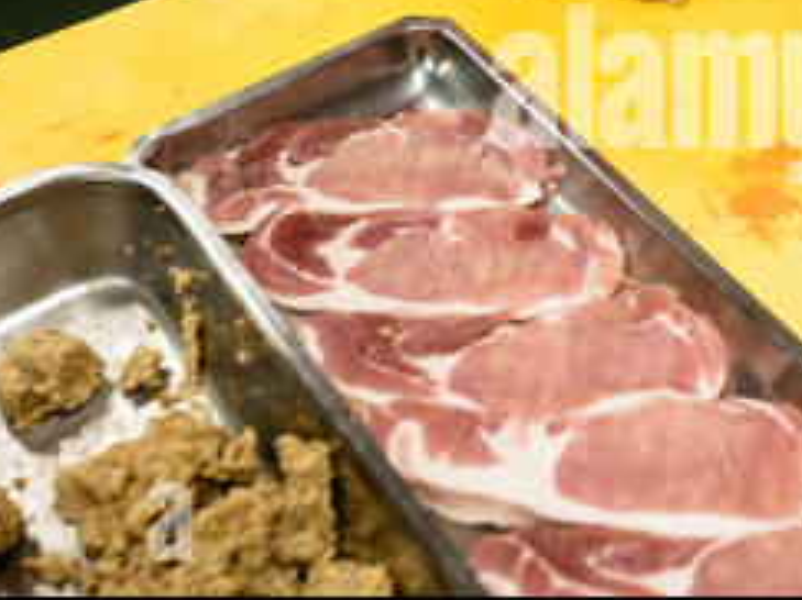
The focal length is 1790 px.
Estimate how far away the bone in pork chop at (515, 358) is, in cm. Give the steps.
Opposite edges: (328, 377), (723, 339)
Physical span ≈ 19.2 cm
Span in the image = sqrt((723 - 328)^2 + (377 - 339)^2) = 397 px
Depth = focal length * physical span / span in the image = 1790 * 19.2 / 397 = 86.6 cm
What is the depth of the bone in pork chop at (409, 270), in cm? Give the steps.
Opposite edges: (242, 263), (625, 263)
Physical span ≈ 19.4 cm
Span in the image = 625 - 242 = 383 px
Depth = focal length * physical span / span in the image = 1790 * 19.4 / 383 = 90.7 cm
